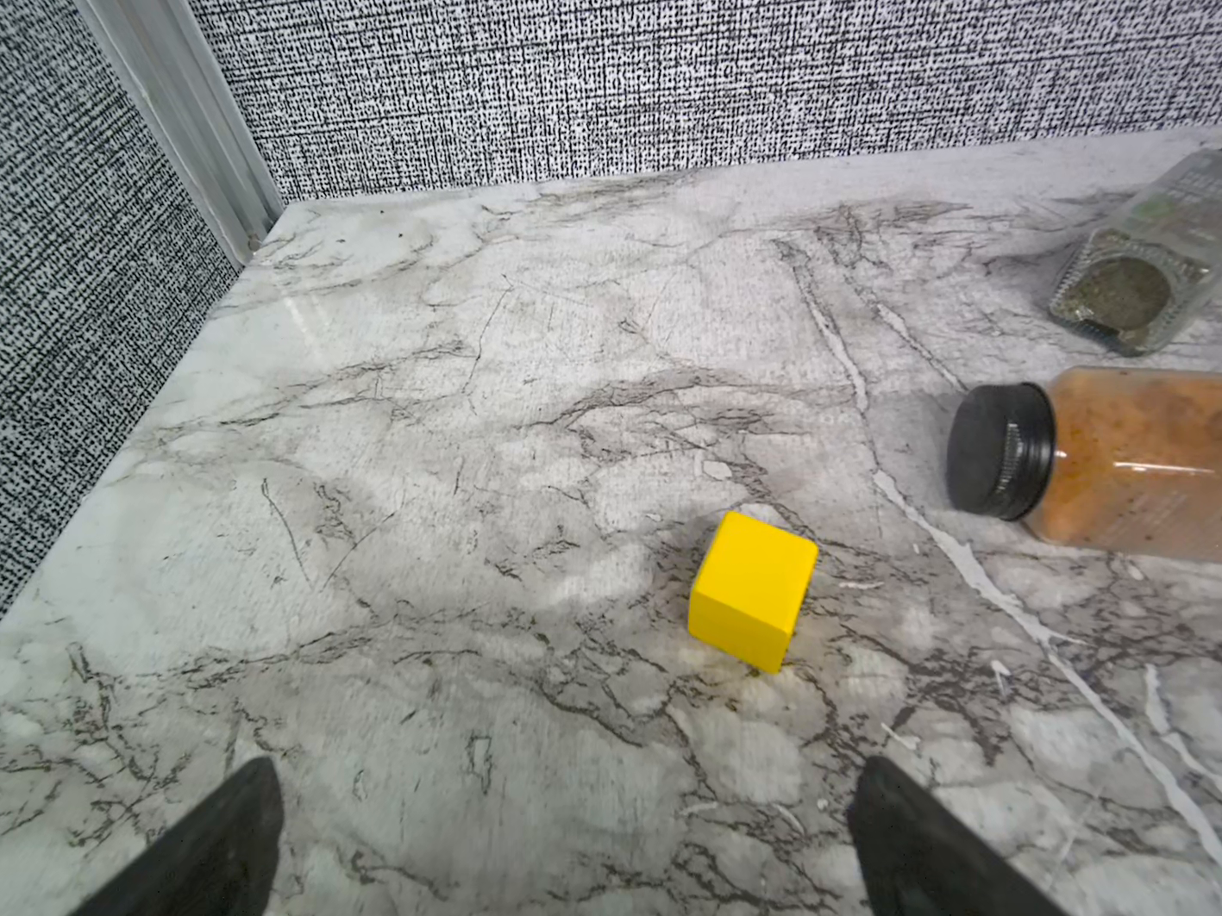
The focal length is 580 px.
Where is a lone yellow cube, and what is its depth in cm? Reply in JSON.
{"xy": [755, 590], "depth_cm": 16.7}
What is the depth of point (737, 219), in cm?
33.4
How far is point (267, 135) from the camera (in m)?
0.405
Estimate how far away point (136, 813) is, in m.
0.179
